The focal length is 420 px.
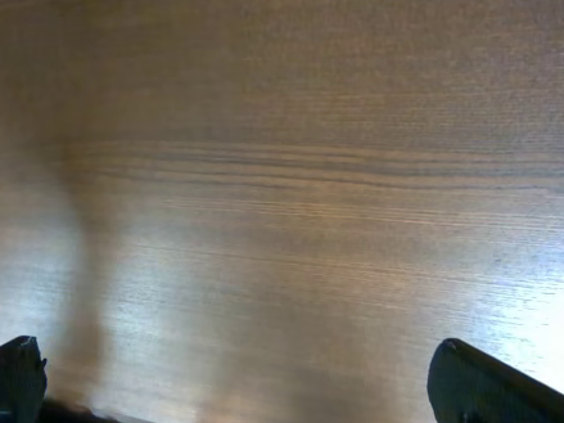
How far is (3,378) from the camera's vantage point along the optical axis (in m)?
0.074

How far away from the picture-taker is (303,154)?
344mm

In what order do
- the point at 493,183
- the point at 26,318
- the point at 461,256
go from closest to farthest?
the point at 493,183 < the point at 461,256 < the point at 26,318

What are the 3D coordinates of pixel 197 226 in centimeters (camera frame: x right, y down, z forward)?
(-8.1, 1.5, 39.0)

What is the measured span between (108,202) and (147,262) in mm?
73

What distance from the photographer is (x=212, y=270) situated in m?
0.400

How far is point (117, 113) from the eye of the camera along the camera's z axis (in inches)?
14.71

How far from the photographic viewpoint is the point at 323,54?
31.7 cm

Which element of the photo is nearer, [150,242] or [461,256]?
[461,256]

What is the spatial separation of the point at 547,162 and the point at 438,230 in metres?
0.084

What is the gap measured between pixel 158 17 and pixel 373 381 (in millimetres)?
373

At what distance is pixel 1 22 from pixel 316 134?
32.7 centimetres

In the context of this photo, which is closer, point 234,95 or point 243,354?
point 234,95

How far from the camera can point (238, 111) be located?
34.6cm

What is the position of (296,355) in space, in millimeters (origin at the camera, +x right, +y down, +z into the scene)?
(13, 138, 405)

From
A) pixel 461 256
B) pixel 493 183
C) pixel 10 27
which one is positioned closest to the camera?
pixel 493 183

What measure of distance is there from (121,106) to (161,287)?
0.185 metres

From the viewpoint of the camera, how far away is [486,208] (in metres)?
0.324

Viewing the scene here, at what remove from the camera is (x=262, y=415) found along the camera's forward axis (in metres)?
0.440

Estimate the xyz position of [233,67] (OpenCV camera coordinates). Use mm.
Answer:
(-40, -118, 336)

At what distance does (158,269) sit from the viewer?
0.416 metres

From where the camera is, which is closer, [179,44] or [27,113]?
[179,44]

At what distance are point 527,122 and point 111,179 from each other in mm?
350
